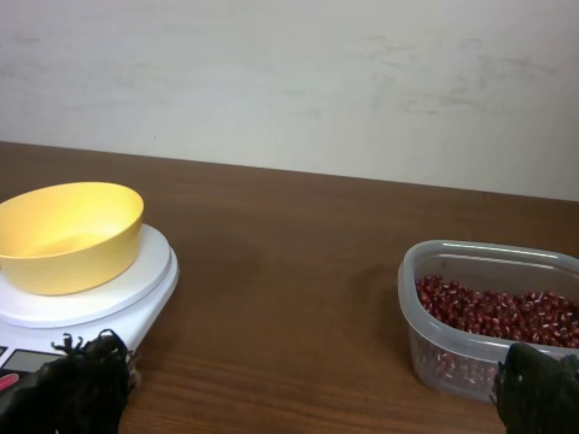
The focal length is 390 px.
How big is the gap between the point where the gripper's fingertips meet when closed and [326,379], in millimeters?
217

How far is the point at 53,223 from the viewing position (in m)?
0.375

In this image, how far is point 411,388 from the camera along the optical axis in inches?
11.21

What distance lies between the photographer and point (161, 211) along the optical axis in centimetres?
51.4

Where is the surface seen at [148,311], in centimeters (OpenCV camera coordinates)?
(-11.3, 7.6, 32.4)

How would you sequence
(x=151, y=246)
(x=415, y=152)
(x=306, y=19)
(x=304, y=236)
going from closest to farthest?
(x=151, y=246) → (x=304, y=236) → (x=306, y=19) → (x=415, y=152)

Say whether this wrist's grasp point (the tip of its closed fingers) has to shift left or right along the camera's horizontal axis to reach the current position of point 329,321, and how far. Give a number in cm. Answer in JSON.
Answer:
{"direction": "right", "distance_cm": 3.0}

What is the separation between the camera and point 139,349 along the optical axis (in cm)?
31.7

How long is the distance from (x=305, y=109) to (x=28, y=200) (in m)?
0.372

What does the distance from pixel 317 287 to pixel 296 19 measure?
0.370 m

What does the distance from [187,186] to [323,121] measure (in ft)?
0.733

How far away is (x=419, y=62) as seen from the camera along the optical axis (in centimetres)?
52.3

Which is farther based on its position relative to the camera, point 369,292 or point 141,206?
point 369,292

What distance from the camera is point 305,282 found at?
15.41 inches

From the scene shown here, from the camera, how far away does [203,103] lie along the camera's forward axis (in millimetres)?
615

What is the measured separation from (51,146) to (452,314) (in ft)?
2.335

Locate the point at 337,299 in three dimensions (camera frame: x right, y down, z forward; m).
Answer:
(0.046, 0.078, 0.370)

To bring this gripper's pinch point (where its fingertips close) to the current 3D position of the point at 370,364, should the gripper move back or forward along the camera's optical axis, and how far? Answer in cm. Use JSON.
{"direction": "forward", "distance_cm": 20.9}

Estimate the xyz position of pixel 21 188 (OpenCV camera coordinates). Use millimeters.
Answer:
(-367, -39, 561)

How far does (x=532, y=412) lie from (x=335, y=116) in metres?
0.539

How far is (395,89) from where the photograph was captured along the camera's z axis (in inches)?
21.52

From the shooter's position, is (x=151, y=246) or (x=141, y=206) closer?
(x=141, y=206)

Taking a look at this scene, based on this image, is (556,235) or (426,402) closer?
(426,402)

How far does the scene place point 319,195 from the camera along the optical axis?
562mm

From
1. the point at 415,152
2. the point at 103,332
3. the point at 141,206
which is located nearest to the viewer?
the point at 103,332

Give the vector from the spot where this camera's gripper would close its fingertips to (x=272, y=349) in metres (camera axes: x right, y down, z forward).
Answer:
(-0.020, 0.072, 0.224)

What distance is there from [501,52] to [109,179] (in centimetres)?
57.7
